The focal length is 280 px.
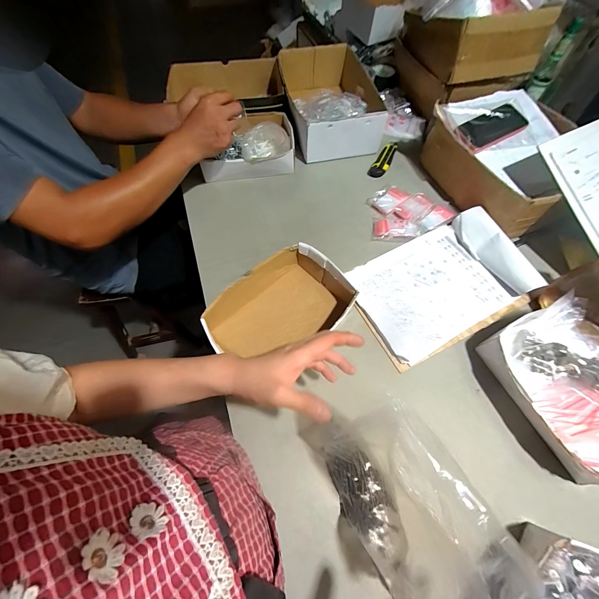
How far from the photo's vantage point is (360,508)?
0.394 m

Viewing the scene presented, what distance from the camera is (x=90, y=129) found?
2.764 feet

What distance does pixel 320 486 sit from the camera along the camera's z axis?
407 millimetres

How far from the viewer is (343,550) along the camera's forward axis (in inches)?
14.79

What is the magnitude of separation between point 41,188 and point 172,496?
0.514 m

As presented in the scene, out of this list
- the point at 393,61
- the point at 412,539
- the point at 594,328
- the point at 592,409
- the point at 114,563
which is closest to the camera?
the point at 114,563

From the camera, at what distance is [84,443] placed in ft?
0.714

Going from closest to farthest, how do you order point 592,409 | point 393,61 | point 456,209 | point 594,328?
point 592,409 → point 594,328 → point 456,209 → point 393,61

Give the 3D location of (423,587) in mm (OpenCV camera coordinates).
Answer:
(154, 358, 348)

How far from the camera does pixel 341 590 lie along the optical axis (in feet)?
1.177

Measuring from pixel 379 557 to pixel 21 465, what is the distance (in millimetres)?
415

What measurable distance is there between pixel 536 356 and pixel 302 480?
43.1 centimetres

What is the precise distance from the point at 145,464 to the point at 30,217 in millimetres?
474

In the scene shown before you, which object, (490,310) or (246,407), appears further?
(490,310)

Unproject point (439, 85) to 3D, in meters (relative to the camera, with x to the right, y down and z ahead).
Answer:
(0.339, -0.520, 0.680)

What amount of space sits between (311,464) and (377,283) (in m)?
0.338

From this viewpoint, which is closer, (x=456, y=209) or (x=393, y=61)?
(x=456, y=209)

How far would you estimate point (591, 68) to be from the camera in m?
0.623

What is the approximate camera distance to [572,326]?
48.0 cm

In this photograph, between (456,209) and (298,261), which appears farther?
(456,209)

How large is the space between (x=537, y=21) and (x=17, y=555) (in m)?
1.065

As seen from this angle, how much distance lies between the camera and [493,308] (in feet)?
1.728

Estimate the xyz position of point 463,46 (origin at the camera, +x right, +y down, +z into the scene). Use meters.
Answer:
(0.350, -0.540, 0.599)
